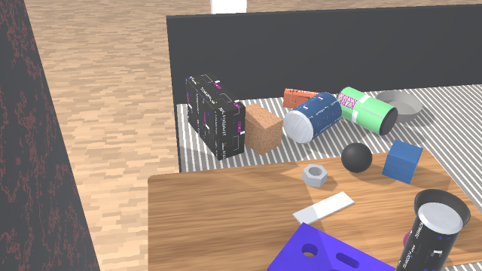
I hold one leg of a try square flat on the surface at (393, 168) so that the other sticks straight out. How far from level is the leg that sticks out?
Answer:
0 deg
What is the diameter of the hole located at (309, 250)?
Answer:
0.025 m
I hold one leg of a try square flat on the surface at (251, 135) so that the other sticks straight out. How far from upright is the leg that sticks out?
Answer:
90 deg
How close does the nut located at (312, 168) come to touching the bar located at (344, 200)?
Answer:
0.030 m
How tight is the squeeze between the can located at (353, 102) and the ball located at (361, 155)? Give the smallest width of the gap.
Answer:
0.086 m
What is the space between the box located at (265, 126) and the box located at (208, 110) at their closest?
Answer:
0.007 m
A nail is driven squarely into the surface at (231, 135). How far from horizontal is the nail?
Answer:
0 deg
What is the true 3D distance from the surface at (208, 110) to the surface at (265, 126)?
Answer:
0.113 m
